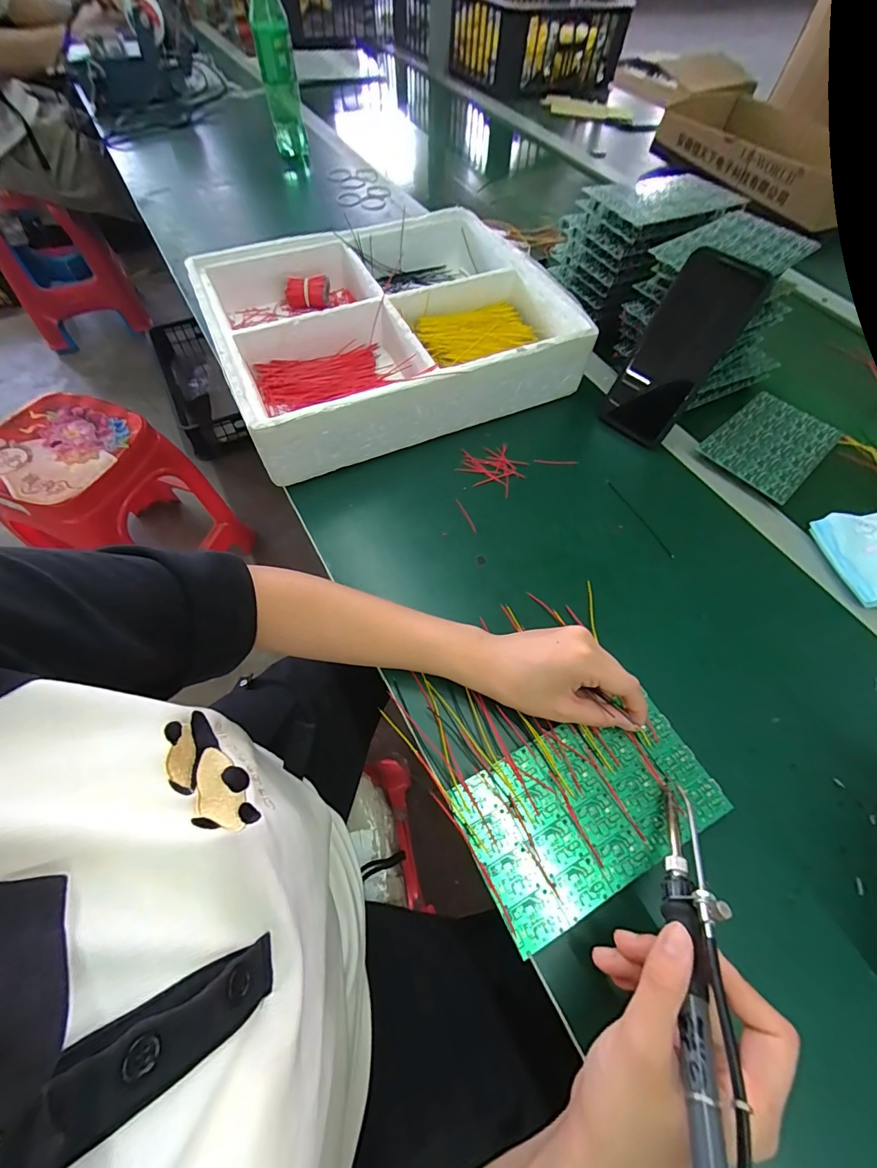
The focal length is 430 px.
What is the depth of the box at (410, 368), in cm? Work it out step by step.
Edges: (232, 400), (566, 291)
Real span ≈ 41.7 cm
Span in the image = √((566 − 232)² + (400 − 291)²) = 351 px
Distance = focal length × real span ÷ span in the image = 430 × 41.7 ÷ 351 = 51.1 cm
